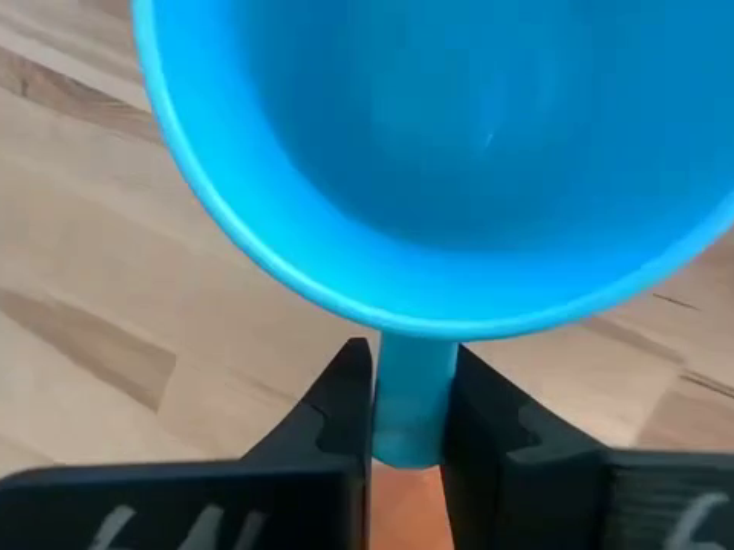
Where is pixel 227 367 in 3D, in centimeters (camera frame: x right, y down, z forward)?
(-6.3, 4.1, 22.0)

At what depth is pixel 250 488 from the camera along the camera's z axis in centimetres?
3.4

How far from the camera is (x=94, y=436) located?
0.774ft

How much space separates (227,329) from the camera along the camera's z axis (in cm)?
21.7

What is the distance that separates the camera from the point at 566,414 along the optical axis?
207 millimetres

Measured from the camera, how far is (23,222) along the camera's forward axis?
0.219 meters

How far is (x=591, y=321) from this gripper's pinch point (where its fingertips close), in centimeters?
12.0

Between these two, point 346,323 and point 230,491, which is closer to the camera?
point 230,491

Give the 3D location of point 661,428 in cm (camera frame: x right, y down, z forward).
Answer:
(12.0, 6.3, 20.4)

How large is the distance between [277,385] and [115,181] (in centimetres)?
11.3

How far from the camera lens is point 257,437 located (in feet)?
0.740

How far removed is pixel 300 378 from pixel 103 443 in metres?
0.107

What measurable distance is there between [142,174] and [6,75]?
0.238ft

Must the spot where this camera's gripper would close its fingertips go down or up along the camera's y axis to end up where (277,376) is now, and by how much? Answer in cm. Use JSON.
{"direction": "down", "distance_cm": 2.6}

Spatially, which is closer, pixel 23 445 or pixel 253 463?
pixel 253 463

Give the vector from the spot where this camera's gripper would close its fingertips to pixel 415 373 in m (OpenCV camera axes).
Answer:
(0.000, -0.002, -0.022)

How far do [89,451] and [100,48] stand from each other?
185 millimetres

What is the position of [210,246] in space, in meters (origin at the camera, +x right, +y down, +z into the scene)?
(-0.067, -0.012, 0.211)

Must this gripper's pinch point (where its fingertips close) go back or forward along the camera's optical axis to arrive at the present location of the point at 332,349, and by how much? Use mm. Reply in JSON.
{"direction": "forward", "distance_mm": 103}

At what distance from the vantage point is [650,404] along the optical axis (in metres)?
0.202

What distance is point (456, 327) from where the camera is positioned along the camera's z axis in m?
0.066

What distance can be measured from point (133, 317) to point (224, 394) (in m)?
0.054

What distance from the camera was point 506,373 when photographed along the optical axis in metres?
0.206

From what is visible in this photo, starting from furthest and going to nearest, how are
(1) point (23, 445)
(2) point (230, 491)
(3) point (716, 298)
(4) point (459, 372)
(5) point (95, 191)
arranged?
(1) point (23, 445) > (5) point (95, 191) > (3) point (716, 298) > (4) point (459, 372) > (2) point (230, 491)

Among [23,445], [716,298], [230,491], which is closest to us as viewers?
[230,491]

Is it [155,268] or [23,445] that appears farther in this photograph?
[23,445]

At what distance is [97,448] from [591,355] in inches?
9.07
